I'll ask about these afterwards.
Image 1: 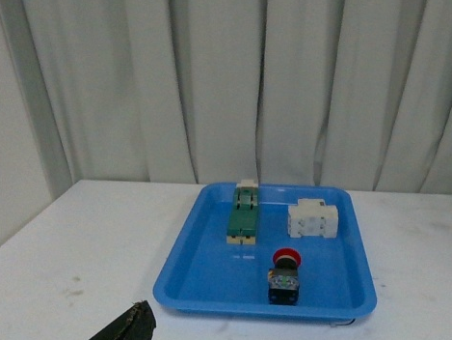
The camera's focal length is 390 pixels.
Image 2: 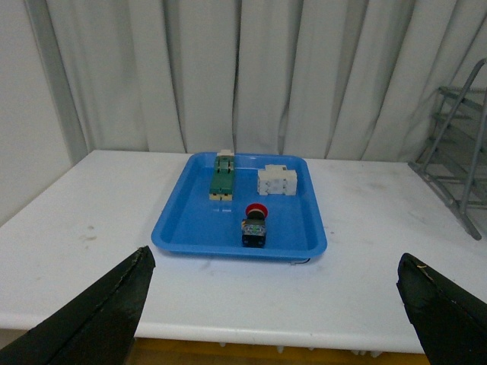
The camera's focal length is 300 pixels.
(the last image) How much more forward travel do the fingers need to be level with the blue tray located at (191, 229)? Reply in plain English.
Around 33.4 centimeters to go.
